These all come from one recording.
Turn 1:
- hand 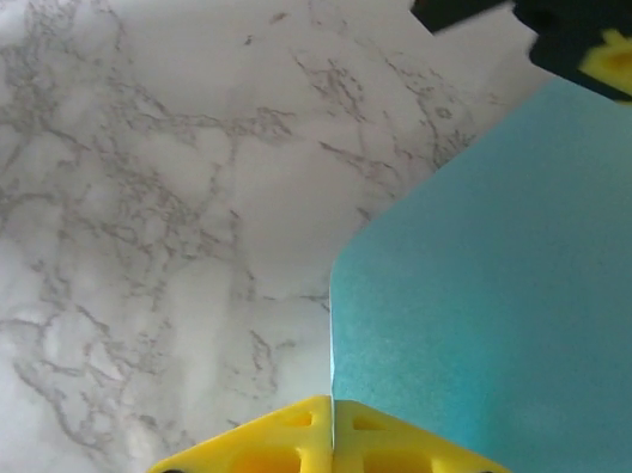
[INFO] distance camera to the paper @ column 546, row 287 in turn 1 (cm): 11.9
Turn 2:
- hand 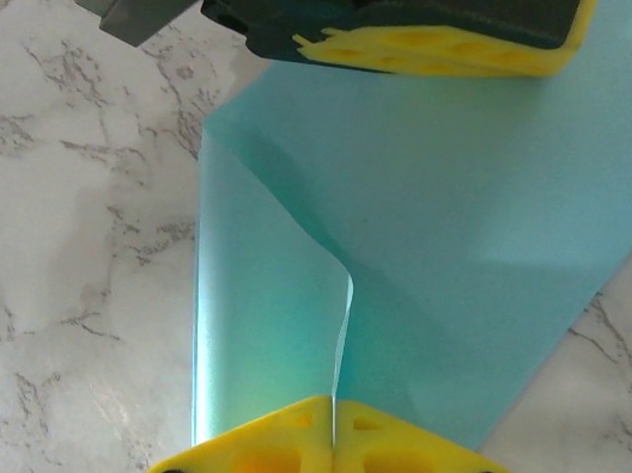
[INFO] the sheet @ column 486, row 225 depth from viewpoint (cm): 10.3
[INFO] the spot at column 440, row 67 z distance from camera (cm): 9.9
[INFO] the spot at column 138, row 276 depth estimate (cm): 12.1
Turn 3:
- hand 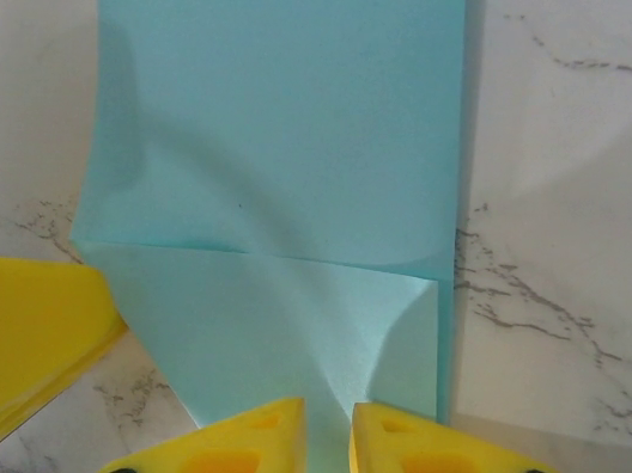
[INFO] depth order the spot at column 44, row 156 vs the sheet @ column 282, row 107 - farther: spot at column 44, row 156
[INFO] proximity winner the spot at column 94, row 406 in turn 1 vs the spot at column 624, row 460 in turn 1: spot at column 624, row 460 in turn 1
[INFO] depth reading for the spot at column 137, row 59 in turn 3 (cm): 11.9
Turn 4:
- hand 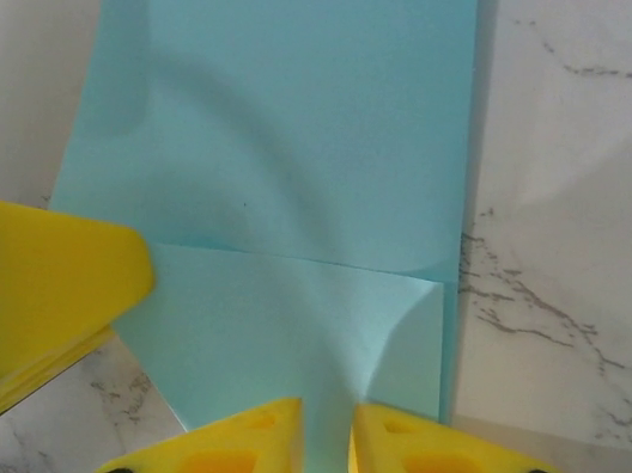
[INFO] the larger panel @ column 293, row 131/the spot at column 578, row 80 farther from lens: larger panel @ column 293, row 131
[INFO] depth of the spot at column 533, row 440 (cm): 7.6
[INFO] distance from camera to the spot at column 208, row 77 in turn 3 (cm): 10.7
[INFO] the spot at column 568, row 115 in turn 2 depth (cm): 10.7
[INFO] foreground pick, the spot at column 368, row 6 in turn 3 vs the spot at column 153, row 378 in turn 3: spot at column 368, row 6 in turn 3
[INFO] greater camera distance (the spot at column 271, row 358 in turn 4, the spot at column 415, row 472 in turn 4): spot at column 271, row 358 in turn 4
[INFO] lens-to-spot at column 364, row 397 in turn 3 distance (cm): 9.1
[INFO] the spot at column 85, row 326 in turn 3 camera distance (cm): 10.0
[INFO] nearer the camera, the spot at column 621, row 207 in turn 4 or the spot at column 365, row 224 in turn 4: spot at column 621, row 207 in turn 4
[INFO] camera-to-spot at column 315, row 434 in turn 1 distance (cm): 7.4
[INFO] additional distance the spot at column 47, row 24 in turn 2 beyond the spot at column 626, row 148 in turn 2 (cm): 5.3
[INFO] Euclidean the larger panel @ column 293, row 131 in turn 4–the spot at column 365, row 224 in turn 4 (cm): 2.5
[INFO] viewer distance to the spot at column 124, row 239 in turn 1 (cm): 15.4
